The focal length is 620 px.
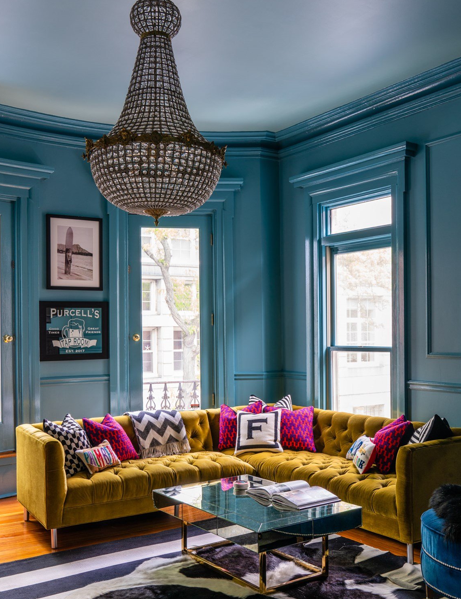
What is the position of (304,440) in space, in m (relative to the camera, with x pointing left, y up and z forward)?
(-0.59, -1.12, 4.96)

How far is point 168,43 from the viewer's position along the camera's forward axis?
10.2 feet

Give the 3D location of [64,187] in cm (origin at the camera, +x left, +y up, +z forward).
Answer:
(150, 102, 563)

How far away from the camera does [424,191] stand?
4591 millimetres

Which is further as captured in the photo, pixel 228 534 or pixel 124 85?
pixel 124 85

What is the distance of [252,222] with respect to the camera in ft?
19.9

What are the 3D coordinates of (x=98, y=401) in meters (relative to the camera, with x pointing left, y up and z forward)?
(1.20, -0.93, 5.70)

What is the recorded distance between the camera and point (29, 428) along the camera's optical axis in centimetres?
442

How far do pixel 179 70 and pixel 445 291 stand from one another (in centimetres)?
249

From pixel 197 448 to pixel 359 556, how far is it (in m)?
1.80

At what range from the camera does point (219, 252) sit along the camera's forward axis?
606cm

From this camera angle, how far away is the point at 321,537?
3.62 meters

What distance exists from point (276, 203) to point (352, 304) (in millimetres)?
1385

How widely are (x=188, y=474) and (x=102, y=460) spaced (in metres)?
0.60

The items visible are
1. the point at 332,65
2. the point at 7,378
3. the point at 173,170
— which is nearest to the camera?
the point at 173,170

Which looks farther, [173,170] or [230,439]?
[230,439]

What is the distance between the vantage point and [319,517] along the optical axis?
3144mm

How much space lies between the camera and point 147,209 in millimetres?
3094

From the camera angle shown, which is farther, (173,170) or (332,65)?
(332,65)

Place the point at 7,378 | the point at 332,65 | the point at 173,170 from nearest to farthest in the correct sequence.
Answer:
the point at 173,170 < the point at 332,65 < the point at 7,378

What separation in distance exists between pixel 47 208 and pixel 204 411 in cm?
226

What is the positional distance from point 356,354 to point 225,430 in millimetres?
1290

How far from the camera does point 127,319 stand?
19.1ft
